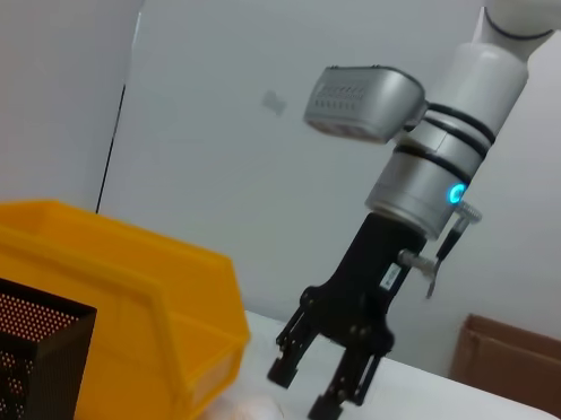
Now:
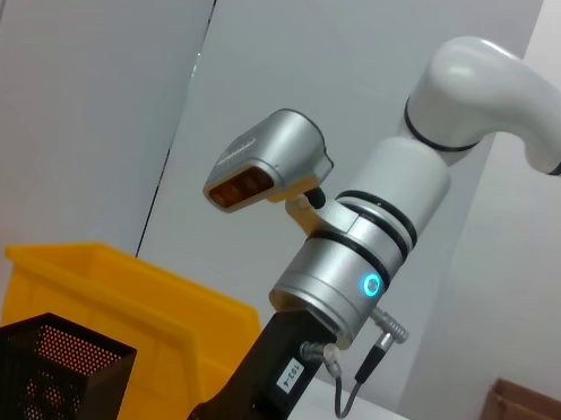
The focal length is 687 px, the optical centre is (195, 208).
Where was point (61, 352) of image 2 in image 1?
[9, 319]
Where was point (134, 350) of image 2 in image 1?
[93, 310]
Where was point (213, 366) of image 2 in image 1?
[186, 321]
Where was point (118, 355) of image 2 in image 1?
[75, 316]
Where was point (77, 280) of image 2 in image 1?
[24, 238]
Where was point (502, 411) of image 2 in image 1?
[476, 345]
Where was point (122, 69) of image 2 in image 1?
[61, 6]
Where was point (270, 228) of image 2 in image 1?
[237, 173]
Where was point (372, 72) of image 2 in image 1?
out of view
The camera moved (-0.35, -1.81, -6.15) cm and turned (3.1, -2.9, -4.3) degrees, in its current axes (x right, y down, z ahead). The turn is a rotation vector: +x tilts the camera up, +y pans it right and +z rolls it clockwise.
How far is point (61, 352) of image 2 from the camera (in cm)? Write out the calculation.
Same point in image 1: (9, 319)
Lens distortion: small
Corrected for the turn = (9, 319) rotated by (-3.1, 2.9, 4.3) degrees = (35, 343)
Shift in x = 35 - 61 = -26 px
Pixels from centre = 35 - 195 = -160 px
Depth = (focal length * move right - pixels from centre * move ahead) / shift = (687 * (-0.35) - (-160) * (-6.15)) / (-26) = (-240.45 - 984) / (-26) = -1224.45 / (-26) = 47.1 cm
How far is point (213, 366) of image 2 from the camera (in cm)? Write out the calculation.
Same point in image 1: (186, 321)
Lens distortion: small
Corrected for the turn = (186, 321) rotated by (-3.1, 2.9, 4.3) degrees = (211, 360)
Shift in y = 360 - 366 = -6 px, too small to triangulate
Depth by eye ~ 63.3 cm
